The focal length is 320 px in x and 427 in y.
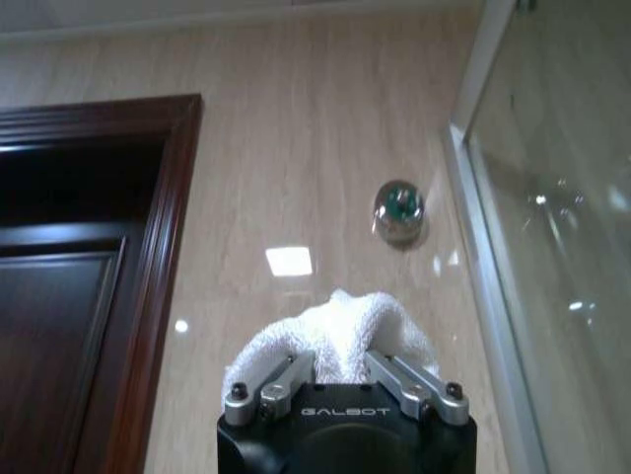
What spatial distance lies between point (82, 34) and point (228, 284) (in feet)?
2.04

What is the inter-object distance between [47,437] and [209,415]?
0.28 meters

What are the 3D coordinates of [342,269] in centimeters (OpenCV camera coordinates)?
(3.8, 2.8, 47.4)

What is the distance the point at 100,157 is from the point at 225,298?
0.36 metres

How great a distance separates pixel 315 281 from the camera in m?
0.47

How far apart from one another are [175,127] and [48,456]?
0.44m

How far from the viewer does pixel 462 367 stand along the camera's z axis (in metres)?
0.41

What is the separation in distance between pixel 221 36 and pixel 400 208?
511 mm

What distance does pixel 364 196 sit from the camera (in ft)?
1.70

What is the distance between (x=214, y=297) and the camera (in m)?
0.48

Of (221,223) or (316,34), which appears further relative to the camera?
(316,34)

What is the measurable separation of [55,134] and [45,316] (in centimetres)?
25.6

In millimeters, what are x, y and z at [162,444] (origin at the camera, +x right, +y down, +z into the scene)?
(-201, 196, 412)

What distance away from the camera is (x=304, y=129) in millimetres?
582

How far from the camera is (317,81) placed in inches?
24.52

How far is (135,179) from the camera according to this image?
62.5 cm

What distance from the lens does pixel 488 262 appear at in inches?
16.85

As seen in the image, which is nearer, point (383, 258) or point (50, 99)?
point (383, 258)

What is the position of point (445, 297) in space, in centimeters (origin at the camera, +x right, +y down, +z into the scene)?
(18.0, 5.6, 44.4)

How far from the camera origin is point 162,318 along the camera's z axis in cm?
46.8

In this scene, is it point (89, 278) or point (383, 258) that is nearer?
point (383, 258)
